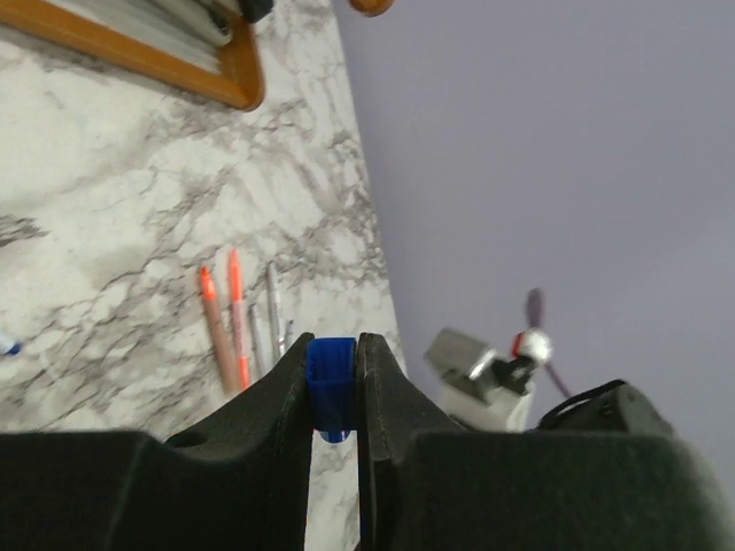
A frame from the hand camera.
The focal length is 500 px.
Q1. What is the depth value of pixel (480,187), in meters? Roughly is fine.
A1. The depth is 0.76 meters.

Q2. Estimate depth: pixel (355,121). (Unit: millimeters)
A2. Approximately 769 millimeters.

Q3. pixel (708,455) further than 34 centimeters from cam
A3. yes

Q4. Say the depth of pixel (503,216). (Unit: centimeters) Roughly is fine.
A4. 76 centimeters, roughly.

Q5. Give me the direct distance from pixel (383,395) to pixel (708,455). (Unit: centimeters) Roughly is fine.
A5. Looks like 81 centimeters.

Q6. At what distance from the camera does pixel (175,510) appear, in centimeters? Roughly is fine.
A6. Roughly 4 centimeters.

